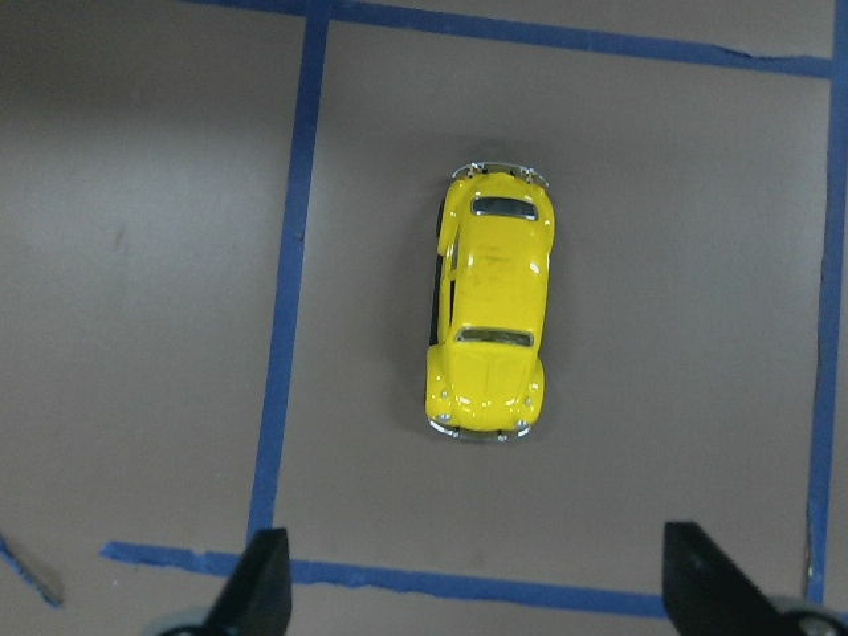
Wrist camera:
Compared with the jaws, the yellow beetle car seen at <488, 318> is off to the right.
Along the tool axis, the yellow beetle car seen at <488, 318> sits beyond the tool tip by 0.080m.
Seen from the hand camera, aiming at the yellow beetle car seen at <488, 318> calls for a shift up.
